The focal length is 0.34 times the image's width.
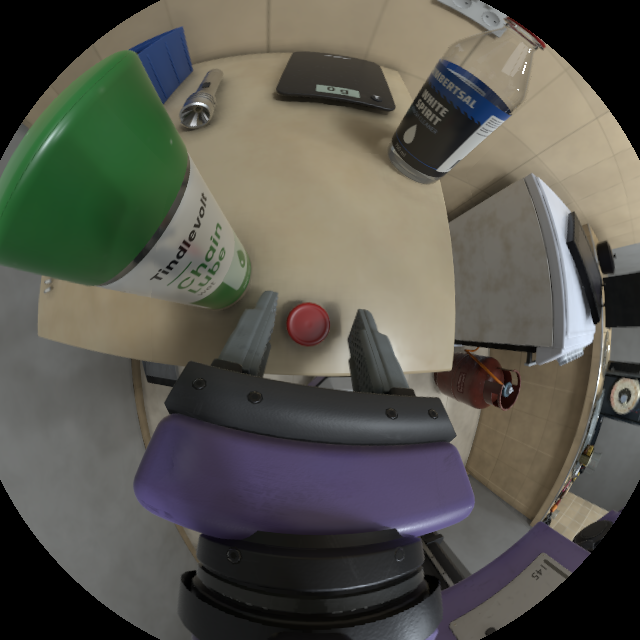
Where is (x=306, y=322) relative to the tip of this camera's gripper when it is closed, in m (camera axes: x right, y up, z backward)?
(-0.006, -0.004, -0.006)

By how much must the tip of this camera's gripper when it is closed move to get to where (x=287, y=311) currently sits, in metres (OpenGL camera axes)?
(-0.024, 0.005, -0.026)

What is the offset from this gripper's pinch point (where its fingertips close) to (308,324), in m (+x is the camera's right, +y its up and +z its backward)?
(-0.005, -0.005, -0.006)

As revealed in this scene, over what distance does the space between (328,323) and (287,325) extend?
0.100 ft

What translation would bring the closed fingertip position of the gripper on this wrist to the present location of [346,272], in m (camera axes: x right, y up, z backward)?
(0.027, 0.040, -0.033)

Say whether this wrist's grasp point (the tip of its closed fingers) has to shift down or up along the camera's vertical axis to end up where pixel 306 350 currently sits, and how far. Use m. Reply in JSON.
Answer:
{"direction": "down", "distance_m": 0.028}

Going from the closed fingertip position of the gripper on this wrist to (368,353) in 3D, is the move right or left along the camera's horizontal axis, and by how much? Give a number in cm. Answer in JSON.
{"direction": "right", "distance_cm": 2.9}

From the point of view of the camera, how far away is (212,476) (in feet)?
0.11

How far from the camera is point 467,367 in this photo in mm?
892

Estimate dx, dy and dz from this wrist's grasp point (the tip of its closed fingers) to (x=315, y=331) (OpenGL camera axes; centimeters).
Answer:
(0.0, -1.1, -0.7)

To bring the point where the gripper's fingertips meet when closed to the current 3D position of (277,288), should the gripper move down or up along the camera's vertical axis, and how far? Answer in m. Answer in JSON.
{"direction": "up", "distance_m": 0.025}

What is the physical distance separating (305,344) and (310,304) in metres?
0.03

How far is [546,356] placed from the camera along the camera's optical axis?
0.36 meters

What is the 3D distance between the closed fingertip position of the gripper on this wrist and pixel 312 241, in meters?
0.07

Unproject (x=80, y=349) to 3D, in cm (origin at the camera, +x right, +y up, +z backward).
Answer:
(-101.4, -12.5, -49.5)

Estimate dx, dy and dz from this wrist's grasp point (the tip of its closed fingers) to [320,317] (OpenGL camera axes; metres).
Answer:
(0.004, 0.000, -0.007)

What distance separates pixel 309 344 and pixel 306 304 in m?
0.03

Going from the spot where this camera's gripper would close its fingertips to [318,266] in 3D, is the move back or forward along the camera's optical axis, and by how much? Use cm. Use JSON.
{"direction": "forward", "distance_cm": 3.0}

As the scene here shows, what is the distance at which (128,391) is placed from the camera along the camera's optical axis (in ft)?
2.68

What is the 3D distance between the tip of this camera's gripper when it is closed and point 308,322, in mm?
9
